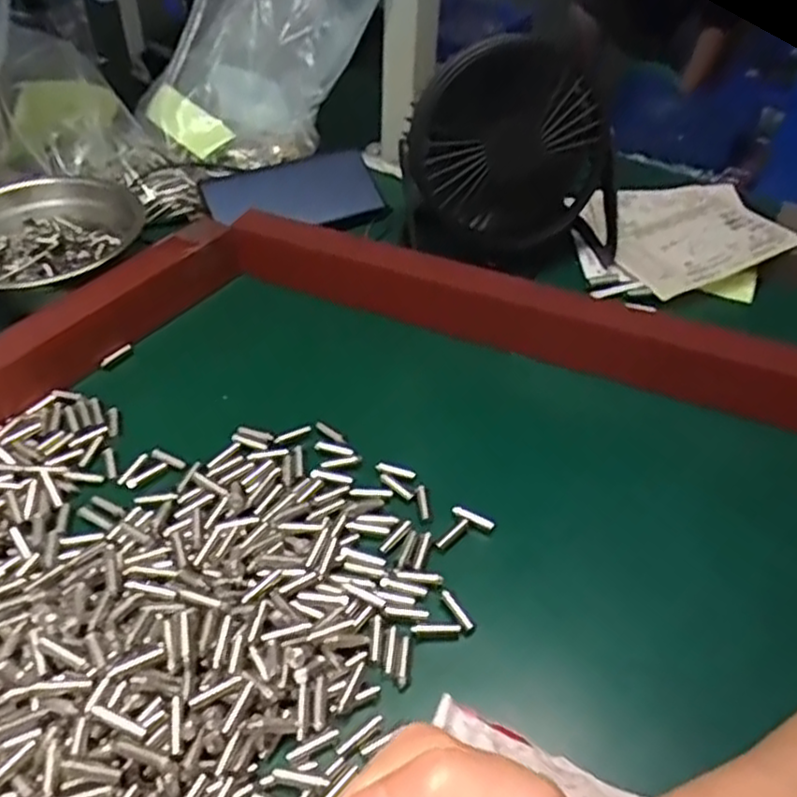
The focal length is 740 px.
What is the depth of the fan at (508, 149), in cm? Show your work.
Opposite edges: (498, 34), (498, 263)
True size: about 15.4 cm
Size in the image = 263 - 34 = 229 px
Depth = focal length * true size / size in the image = 740 * 15.4 / 229 = 49.8 cm
